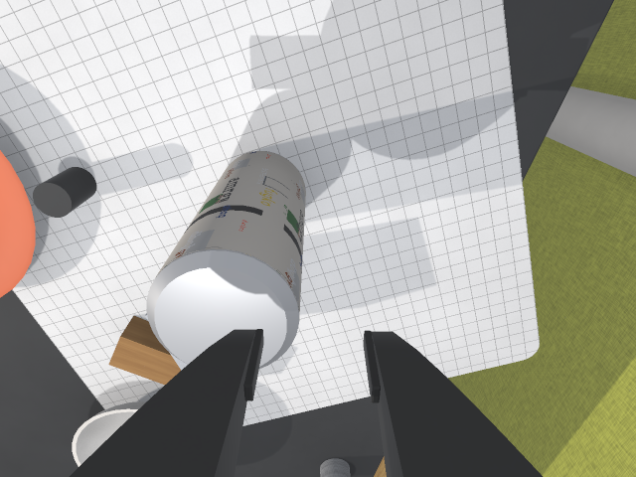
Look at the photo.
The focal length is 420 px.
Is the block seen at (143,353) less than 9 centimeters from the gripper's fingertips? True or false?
false
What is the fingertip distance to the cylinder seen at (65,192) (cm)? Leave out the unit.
18.4
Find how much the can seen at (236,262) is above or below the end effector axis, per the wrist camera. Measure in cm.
up by 1.3
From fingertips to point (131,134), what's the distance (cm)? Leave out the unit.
18.9
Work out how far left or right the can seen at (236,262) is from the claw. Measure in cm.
left by 2.5
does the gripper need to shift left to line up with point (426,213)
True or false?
false
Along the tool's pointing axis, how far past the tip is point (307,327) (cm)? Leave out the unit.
15.4
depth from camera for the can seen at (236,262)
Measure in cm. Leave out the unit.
13.3
